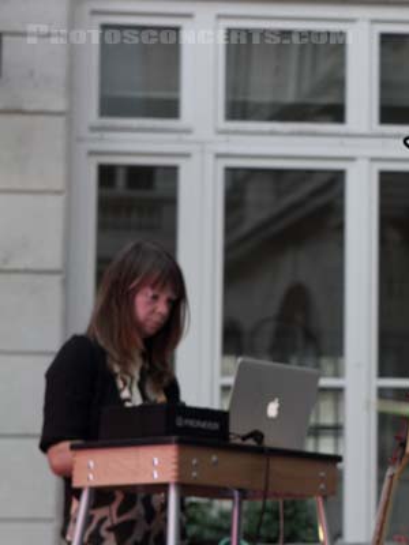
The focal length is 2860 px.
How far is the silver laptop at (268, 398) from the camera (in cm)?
886.3
